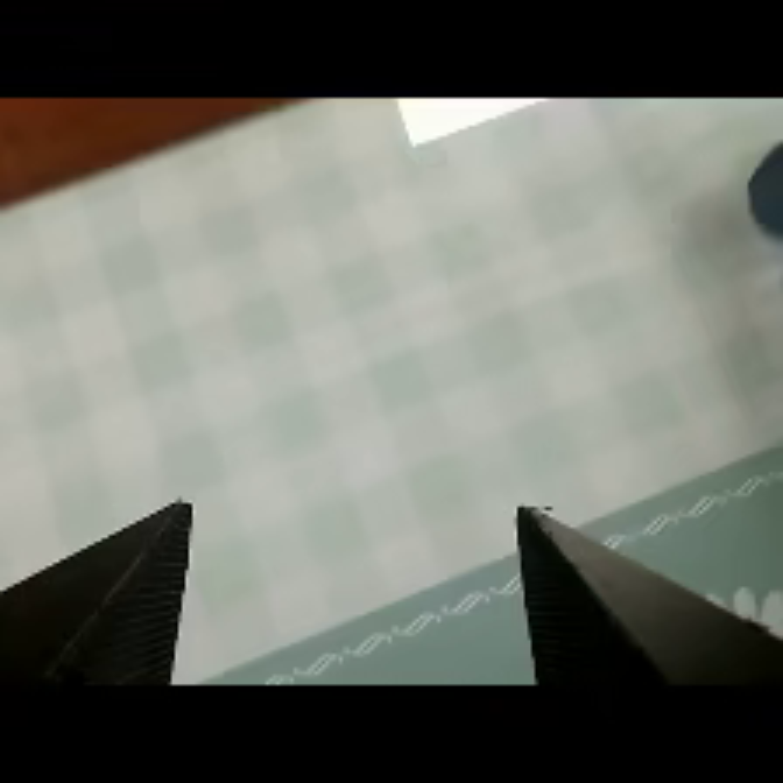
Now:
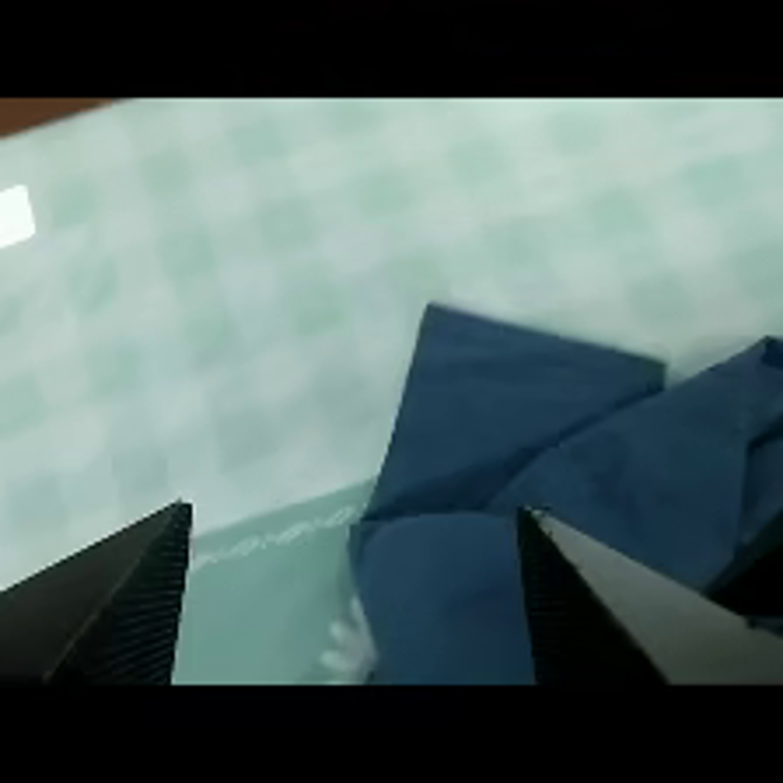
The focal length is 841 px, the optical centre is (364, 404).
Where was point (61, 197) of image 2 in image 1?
out of view
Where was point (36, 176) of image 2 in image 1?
out of view
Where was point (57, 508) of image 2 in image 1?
out of view
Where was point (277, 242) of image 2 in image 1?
[144, 387]
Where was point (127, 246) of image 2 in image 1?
out of view
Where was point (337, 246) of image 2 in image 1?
[208, 389]
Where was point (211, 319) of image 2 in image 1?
[73, 474]
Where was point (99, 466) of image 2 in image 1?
out of view
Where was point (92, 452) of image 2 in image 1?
out of view
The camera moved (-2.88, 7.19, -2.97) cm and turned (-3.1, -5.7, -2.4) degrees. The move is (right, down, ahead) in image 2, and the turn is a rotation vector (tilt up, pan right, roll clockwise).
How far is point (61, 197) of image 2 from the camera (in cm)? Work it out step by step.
Same point in image 1: out of view, so can't triangulate
Estimated depth ≈ 65.8 cm
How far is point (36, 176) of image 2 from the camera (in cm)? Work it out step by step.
Same point in image 1: out of view, so can't triangulate
Estimated depth ≈ 66.5 cm
